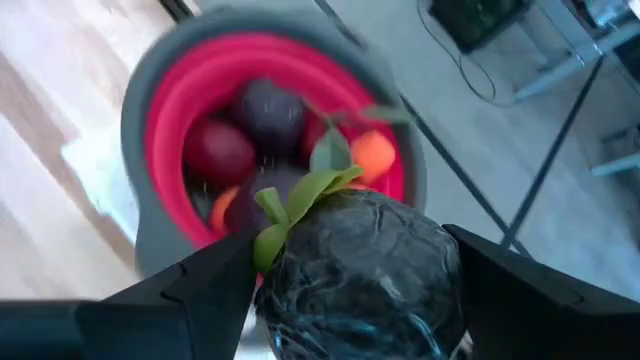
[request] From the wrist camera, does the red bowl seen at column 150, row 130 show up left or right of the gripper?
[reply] left
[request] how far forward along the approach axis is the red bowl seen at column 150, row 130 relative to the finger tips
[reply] ~8.1 centimeters
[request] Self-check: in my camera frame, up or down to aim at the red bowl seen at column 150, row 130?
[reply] up
